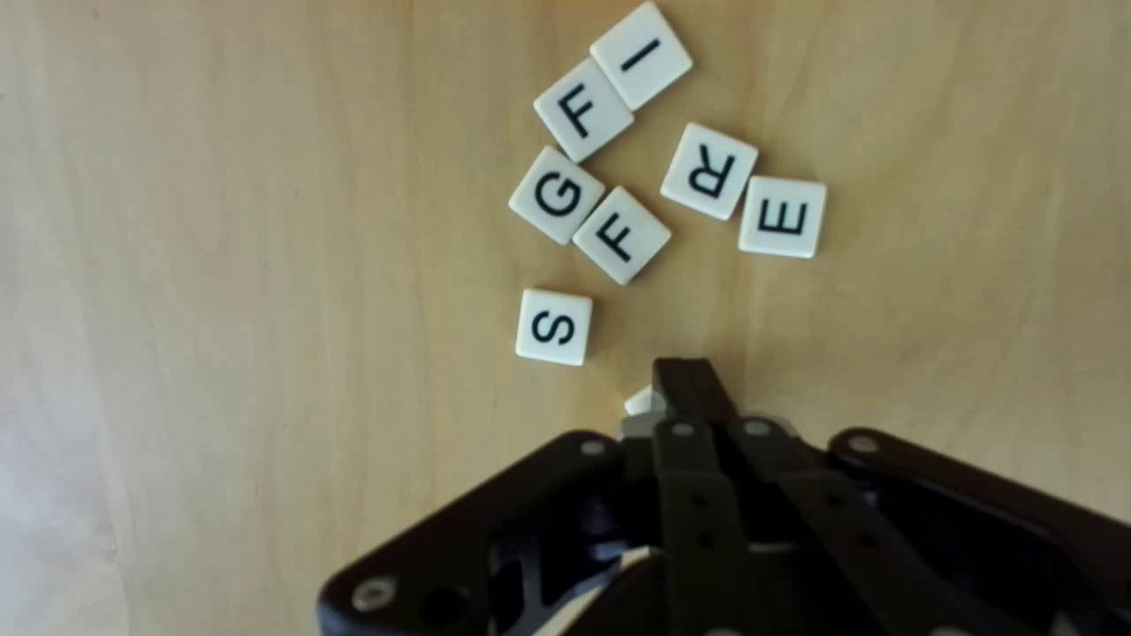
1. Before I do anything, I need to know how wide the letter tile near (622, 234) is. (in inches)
Just about 0.8 in.
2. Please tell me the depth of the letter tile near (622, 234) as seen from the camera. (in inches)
6.5 in, roughly.
